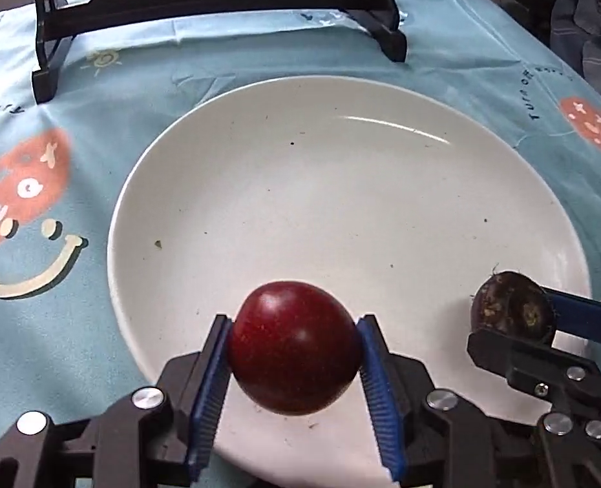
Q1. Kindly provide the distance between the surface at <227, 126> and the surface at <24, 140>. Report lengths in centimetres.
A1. The real-world distance between the surface at <227, 126> and the surface at <24, 140> is approximately 15.8 centimetres.

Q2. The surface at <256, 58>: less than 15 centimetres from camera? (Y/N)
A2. N

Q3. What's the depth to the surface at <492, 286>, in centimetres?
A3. The z-distance from the camera to the surface at <492, 286> is 15.4 centimetres.

